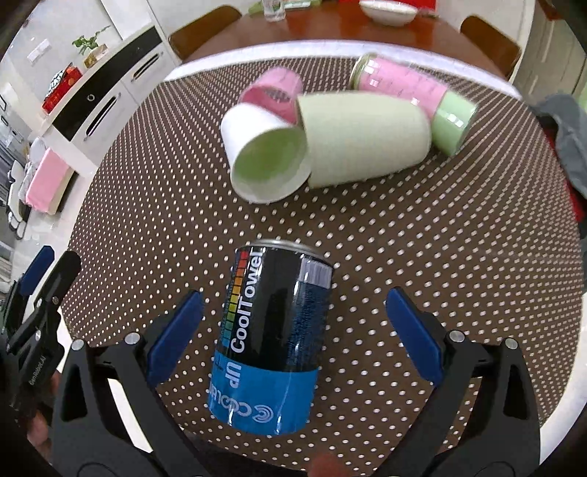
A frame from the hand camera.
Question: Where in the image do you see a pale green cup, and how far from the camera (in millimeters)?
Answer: (367, 138), 150 millimeters

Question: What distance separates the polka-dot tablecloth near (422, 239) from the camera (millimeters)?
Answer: 173

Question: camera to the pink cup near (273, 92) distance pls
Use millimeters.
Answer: 191

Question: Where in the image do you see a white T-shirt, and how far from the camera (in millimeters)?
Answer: white T-shirt not visible

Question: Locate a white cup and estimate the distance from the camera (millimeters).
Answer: (264, 154), 180 millimeters

